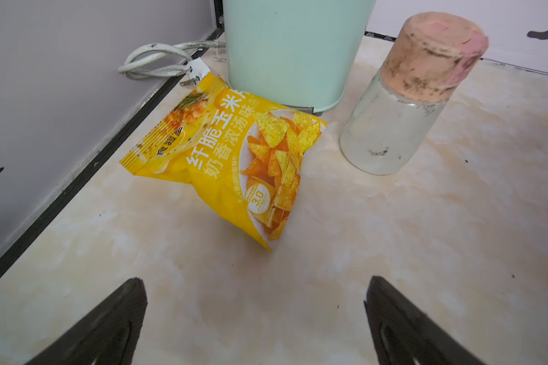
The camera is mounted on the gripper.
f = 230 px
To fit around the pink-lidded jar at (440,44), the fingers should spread 5.1 cm.
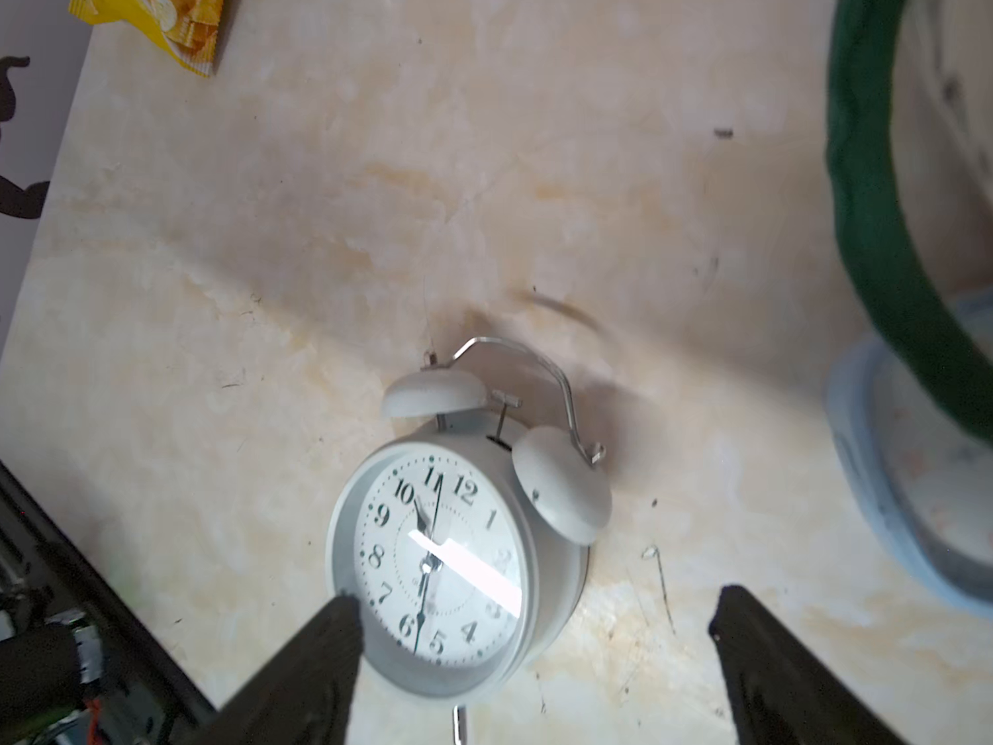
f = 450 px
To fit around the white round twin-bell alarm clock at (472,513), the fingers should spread 11.4 cm.
